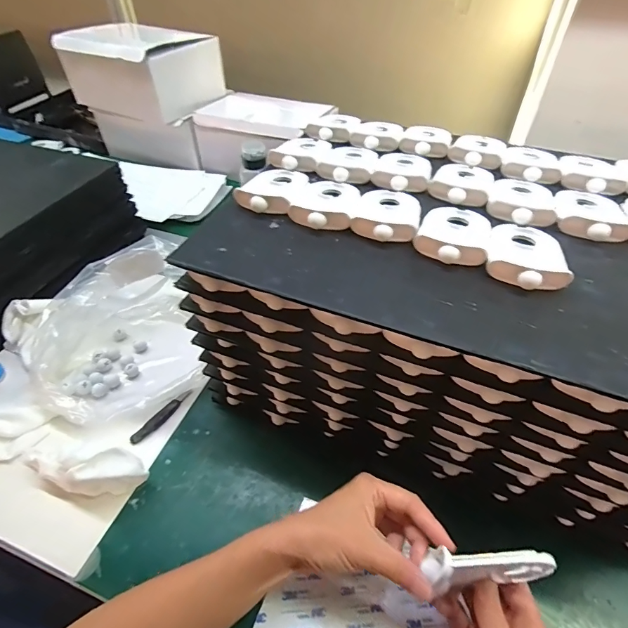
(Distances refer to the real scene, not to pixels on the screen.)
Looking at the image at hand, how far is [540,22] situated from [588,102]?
0.463 m

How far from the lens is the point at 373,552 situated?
0.302 metres

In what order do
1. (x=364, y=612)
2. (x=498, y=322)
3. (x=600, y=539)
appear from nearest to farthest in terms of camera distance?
(x=498, y=322) → (x=364, y=612) → (x=600, y=539)

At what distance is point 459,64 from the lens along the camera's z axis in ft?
5.170

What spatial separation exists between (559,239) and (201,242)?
1.046ft

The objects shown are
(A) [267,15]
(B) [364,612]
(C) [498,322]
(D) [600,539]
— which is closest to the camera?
(C) [498,322]

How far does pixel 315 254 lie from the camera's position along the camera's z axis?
0.339 m

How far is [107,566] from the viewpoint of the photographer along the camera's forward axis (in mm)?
360

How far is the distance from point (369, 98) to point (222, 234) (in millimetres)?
1842

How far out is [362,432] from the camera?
1.440ft

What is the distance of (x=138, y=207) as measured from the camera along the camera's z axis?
2.367ft

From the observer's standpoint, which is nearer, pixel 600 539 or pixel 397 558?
pixel 397 558

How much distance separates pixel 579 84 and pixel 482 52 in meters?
0.585

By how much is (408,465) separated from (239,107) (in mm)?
852

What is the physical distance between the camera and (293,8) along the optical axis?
1.679 meters

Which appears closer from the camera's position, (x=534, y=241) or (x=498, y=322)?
(x=498, y=322)

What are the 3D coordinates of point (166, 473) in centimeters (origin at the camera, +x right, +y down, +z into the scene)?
(-15.5, 16.8, 41.9)

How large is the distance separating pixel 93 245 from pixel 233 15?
1459 mm

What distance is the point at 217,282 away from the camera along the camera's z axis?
1.120 feet

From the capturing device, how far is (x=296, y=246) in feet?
1.147

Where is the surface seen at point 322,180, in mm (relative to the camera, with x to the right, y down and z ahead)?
(9, -140, 421)

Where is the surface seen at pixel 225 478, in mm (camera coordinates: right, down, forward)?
(-95, 175, 425)
